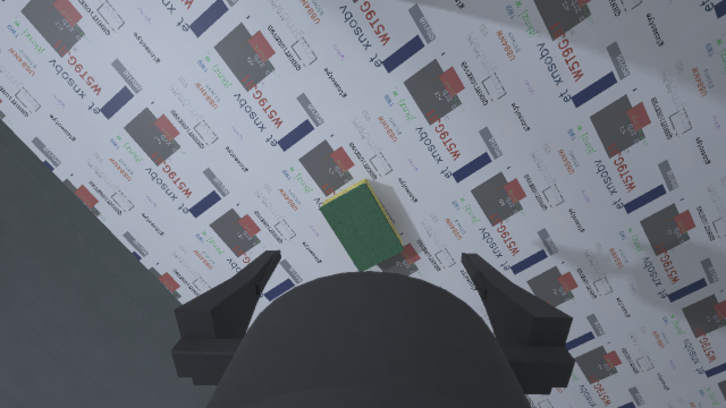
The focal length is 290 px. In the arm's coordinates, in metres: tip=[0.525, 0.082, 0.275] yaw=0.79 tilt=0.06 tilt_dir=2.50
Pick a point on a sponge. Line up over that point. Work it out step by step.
Sponge: at (362, 226)
Going straight down, the gripper lands at: (372, 174)
Error right in the picture ≈ -0.012 m
Error up in the picture ≈ -0.057 m
Picture right, in the arm's axes = (cos(yaw), sin(yaw)) = (cos(0.79), sin(0.79)) = (0.704, 0.710)
Picture up, in the arm's axes = (-sin(yaw), cos(yaw)) = (-0.710, 0.704)
Move = error right × picture right + error up × picture up = -0.012 × (0.704, 0.710) + (-0.057) × (-0.710, 0.704) = (0.032, -0.049) m
Goal = tip + move = (0.525, 0.082) + (0.032, -0.049) = (0.557, 0.033) m
Distance to move = √(0.032² + (-0.049)²) = 0.059 m
Lined up already (within 0.02 m)? 0.059 ≥ 0.02, so no
